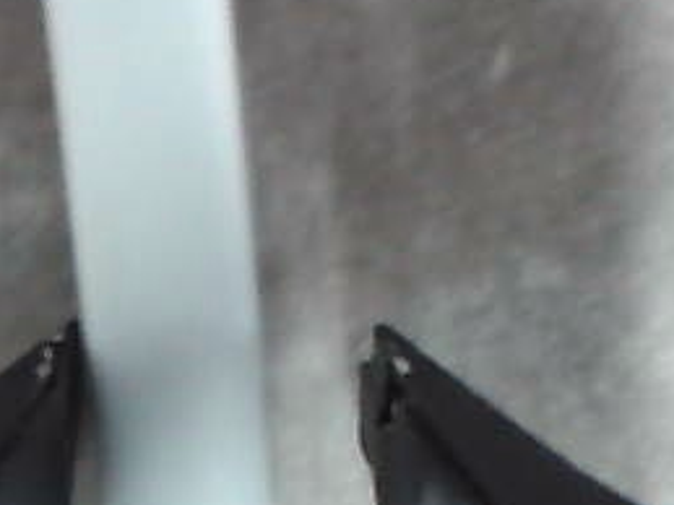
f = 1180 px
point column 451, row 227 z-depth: 140 mm.
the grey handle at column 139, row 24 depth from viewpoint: 113 mm.
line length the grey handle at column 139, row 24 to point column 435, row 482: 51 mm.
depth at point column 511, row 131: 140 mm.
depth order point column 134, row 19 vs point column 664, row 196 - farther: Point column 664, row 196.
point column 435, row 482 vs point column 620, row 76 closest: Point column 435, row 482.
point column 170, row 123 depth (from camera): 116 mm.
